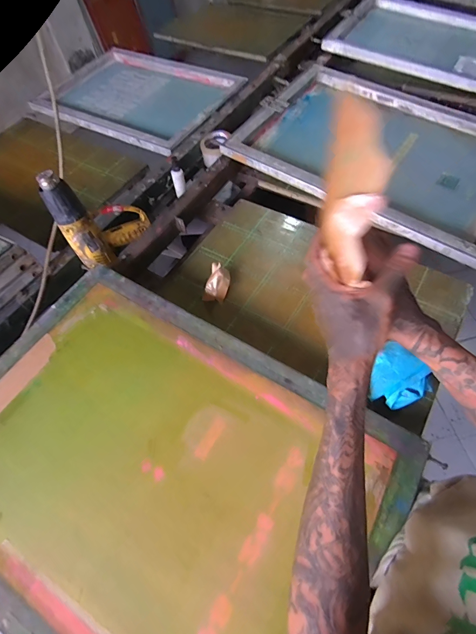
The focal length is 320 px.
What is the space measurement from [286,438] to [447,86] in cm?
119.7

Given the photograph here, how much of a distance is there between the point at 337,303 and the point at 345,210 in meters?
0.10

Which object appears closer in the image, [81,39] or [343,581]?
[343,581]

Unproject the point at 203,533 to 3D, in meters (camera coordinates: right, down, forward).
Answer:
(-0.050, 0.313, 0.453)

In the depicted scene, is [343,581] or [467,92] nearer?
[343,581]

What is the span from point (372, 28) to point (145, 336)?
55.31 inches

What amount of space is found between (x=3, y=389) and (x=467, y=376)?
690 millimetres

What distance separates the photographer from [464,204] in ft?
2.71

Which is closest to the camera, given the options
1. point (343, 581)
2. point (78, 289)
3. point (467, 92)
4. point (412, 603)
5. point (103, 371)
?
point (343, 581)

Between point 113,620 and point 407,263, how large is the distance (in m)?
0.56

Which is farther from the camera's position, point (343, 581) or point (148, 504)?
point (148, 504)

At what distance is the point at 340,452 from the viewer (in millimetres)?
293

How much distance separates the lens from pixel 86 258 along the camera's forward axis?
0.72 metres

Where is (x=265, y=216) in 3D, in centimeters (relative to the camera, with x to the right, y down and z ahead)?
(7.0, -25.7, 83.8)

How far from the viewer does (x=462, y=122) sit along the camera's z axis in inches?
36.19

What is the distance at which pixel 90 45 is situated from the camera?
2.18m

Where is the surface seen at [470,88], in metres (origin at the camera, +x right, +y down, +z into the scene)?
(0.707, -0.693, 1.018)

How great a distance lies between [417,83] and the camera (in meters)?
1.06

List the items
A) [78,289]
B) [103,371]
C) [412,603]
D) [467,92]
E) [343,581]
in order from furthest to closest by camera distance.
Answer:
[467,92], [78,289], [103,371], [412,603], [343,581]

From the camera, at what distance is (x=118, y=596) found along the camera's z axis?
0.41 m

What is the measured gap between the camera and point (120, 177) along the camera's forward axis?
3.138 ft

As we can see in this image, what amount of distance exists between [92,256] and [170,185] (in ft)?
1.08

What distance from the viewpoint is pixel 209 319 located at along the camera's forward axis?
697 millimetres
